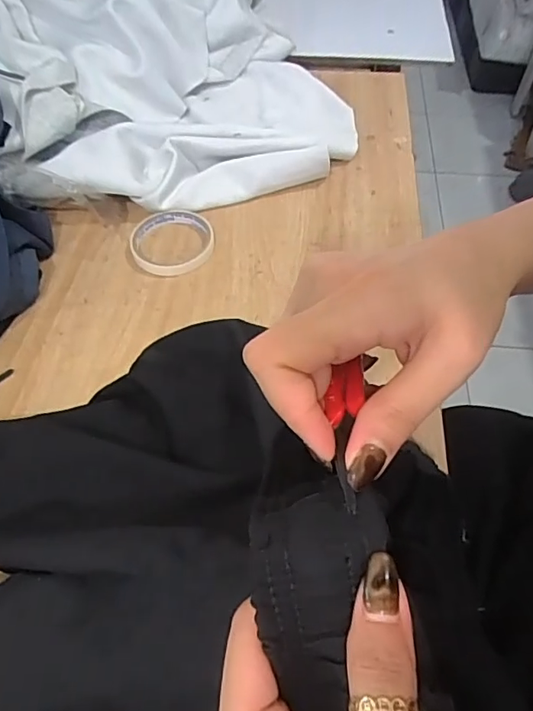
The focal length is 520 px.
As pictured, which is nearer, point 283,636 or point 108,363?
point 283,636

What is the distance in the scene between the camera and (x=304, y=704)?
162 millimetres

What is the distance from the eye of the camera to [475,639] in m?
0.335

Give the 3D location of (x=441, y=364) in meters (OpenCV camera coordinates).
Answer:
(0.060, 0.003, 0.178)

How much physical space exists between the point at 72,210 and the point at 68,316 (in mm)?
151

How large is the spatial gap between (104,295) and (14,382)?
0.402 feet

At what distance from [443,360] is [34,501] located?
30.9 centimetres

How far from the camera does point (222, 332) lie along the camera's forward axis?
44.6cm

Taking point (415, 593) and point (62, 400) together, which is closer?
point (415, 593)

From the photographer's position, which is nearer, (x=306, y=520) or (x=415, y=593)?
(x=306, y=520)

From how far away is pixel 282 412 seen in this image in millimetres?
178

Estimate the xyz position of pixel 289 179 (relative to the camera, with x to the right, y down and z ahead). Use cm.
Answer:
(2.6, -20.3, 60.0)

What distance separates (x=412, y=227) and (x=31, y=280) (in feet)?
1.315

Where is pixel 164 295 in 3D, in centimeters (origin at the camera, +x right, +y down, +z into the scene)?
(-10.3, -6.1, 52.4)

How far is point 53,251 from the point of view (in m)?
0.557

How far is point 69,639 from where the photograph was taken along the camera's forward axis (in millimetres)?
288

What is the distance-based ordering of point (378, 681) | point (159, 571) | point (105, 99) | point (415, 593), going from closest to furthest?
point (378, 681) → point (159, 571) → point (415, 593) → point (105, 99)

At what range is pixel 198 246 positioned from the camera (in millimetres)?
563

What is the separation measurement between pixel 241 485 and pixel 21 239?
343 mm

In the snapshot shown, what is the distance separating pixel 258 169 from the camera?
597 millimetres

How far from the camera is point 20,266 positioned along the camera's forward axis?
0.503 meters

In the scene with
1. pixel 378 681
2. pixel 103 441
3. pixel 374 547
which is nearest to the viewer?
pixel 378 681

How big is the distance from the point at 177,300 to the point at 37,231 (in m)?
0.171
